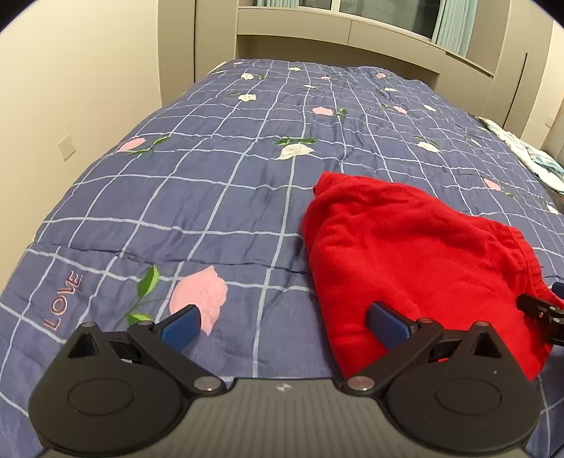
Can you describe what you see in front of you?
I'm looking along a bed covered in a blue-grey sheet with white grid lines, flowers and leaves. A piece of bright red fabric lies on it, with black gripper parts in the foreground. Behind the bed are a pale headboard and part of a window with curtains, and a plain cream wall is on the left.
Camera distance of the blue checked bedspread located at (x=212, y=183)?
I'd say 25.7cm.
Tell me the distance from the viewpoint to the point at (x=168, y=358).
The camera is 7.0cm from the point at (x=168, y=358).
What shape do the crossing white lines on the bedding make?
Wavy, uneven squares
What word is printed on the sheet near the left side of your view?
Love
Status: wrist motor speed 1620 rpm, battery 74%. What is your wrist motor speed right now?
1620 rpm
